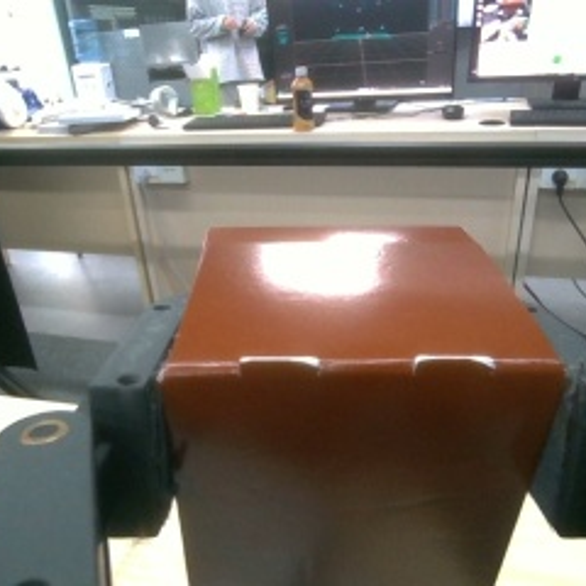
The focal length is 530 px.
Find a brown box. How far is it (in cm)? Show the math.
Pixel: (365, 372)
Endpoints: (164, 406), (555, 406)
Apparent size = 555 - 164 = 391 px
True size ≈ 5.3 cm
Depth = focal length × true size / apparent size = 530 × 5.3 / 391 = 7.2 cm
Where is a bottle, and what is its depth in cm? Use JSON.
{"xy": [303, 84], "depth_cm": 140.1}
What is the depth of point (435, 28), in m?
1.581
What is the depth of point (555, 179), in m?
1.366
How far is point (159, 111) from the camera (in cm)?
183.3
